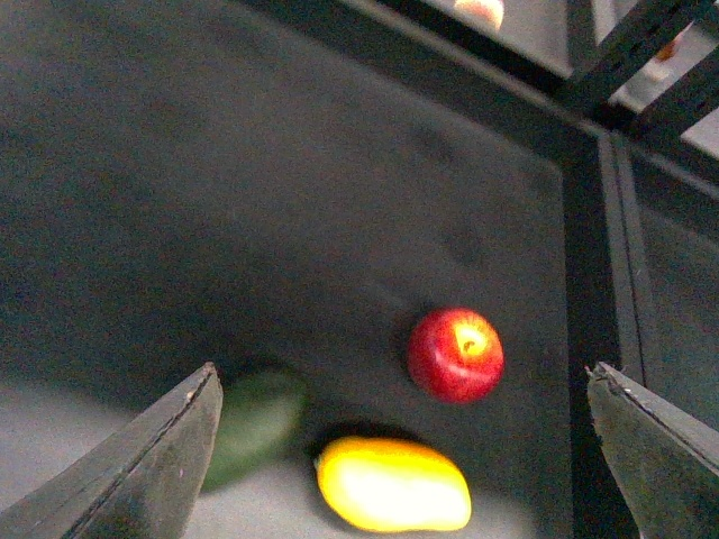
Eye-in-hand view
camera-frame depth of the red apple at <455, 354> It's 38.2 centimetres away.
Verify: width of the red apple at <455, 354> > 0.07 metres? Yes.
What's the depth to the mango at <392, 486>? Somewhere near 32.3 centimetres.
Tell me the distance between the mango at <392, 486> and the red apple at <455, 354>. Approximately 11.9 centimetres.
